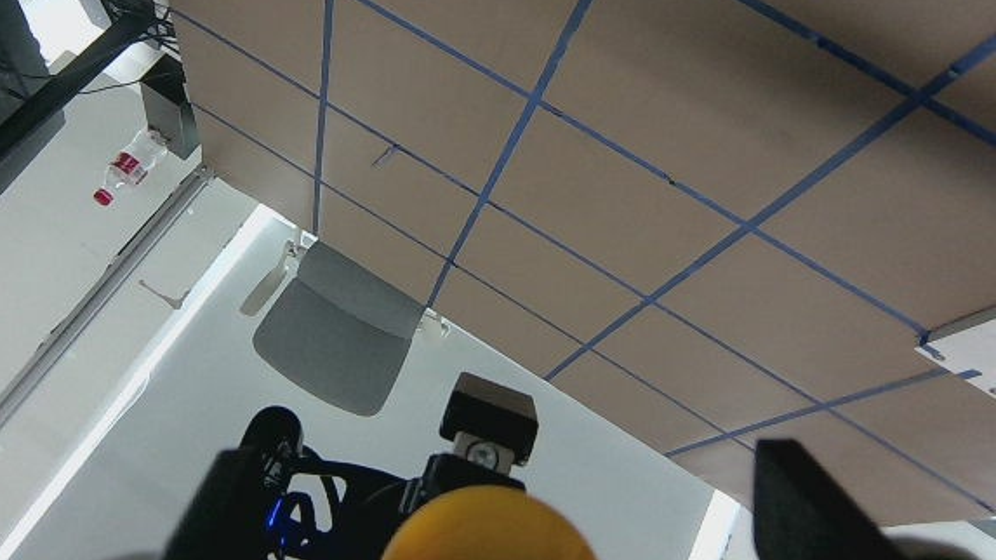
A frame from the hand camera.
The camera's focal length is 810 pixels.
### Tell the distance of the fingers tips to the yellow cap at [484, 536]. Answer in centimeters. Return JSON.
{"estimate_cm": 1.6}

